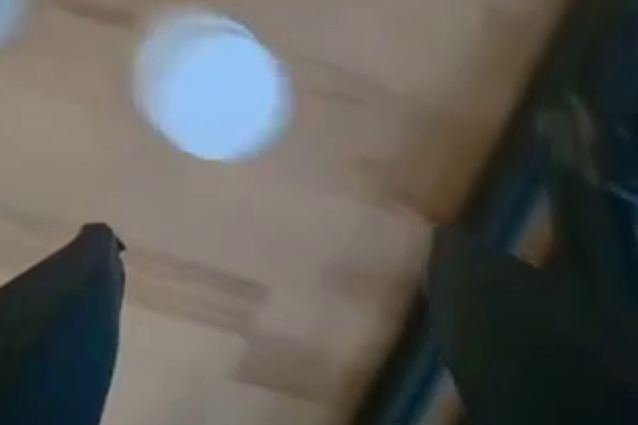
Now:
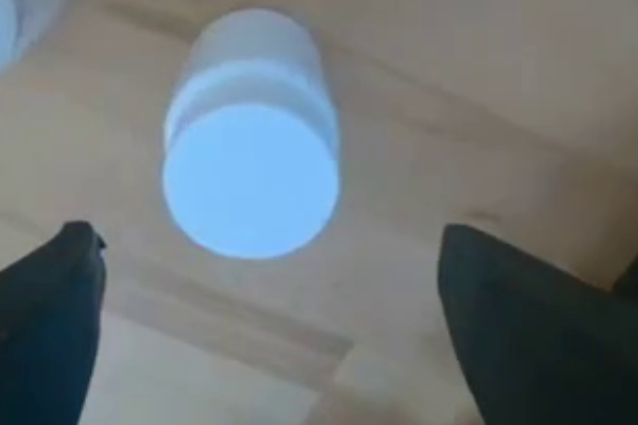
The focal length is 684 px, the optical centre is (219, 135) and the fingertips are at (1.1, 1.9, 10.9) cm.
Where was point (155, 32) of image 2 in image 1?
[102, 22]
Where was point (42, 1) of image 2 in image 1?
out of view
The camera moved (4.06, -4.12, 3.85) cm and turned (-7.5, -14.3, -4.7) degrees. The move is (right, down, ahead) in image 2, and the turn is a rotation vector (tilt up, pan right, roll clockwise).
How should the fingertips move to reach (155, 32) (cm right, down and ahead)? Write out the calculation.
Match in image 1: (102, 22)
Lens distortion: small
Without the rotation = (102, 22) rotated by (7.5, 14.3, 4.7) degrees = (287, -74)
Parallax in x = 287 - 155 = 132 px
Pixels from centre = 287 - 219 = 68 px
Depth = (focal length * move right - pixels from centre * move ahead) / parallax = (684 * 4.06 - 68 * 3.85) / 132 = (2777.04 - 261.8) / 132 = 2515.24 / 132 = 19.1 cm
Right of the camera = (x - centre x) * depth / focal length = (155 - 219) * 19.1 / 684 = -1.8 cm
Down from the camera = (y - centre y) * depth / focal length = (32 - 135) * 19.1 / 684 = -2.9 cm
From the fingertips = (right, down, depth) - fingertips = (-1.8, -2.9, 19.1) - (1.1, 1.9, 10.9) = (-2.9, -4.8, 8.2) cm
Is that point where the fingertips would close? no
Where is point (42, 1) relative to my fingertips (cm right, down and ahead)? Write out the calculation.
Match in image 1: out of view, so can't triangulate
Depth by eye ~ 17.2 cm
Right of the camera = (x - centre x) * depth / focal length = (42 - 219) * 17.2 / 684 = -4.5 cm
Down from the camera = (y - centre y) * depth / focal length = (1 - 135) * 17.2 / 684 = -3.4 cm
From the fingertips = (right, down, depth) - fingertips = (-4.5, -3.4, 17.2) - (1.1, 1.9, 10.9) = (-5.6, -5.3, 6.3) cm
Is that point where the fingertips would close? no
